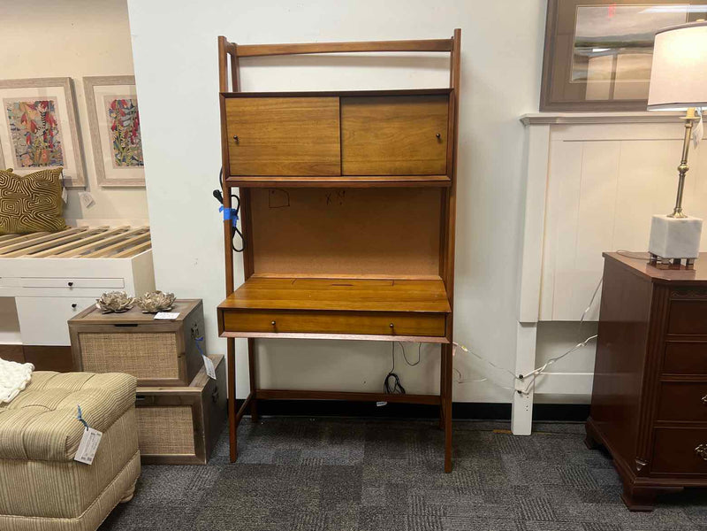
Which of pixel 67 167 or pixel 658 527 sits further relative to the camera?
pixel 67 167

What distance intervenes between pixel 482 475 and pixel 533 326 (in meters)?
0.67

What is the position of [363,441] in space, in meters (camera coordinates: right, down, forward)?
(0.05, 0.79, 2.19)

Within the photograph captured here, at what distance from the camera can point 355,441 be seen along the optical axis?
2.19 m

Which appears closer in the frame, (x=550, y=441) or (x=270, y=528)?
(x=270, y=528)

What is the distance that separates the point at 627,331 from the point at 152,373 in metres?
1.87

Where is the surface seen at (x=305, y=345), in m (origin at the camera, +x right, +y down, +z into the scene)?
(-0.23, 0.38, 2.32)

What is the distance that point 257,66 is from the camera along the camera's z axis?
2053 mm

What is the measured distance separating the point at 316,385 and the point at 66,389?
1075mm

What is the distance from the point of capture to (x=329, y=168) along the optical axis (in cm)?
180

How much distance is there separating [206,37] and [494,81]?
1.21m

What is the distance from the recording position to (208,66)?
2.05 m

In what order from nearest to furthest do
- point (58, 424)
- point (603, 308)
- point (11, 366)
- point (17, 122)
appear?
point (58, 424)
point (11, 366)
point (603, 308)
point (17, 122)

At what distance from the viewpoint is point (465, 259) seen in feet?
7.09

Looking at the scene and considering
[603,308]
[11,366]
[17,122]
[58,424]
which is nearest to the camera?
[58,424]

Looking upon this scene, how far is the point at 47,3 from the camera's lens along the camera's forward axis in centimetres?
298

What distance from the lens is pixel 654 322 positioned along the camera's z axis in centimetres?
162

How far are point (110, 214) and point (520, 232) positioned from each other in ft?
8.56

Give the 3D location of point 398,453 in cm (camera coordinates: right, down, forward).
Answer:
(19, 81, 210)

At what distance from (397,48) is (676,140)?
1.18 metres

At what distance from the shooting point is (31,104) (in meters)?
3.12

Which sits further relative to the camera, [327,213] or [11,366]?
[327,213]

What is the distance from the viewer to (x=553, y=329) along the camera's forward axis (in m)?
2.21
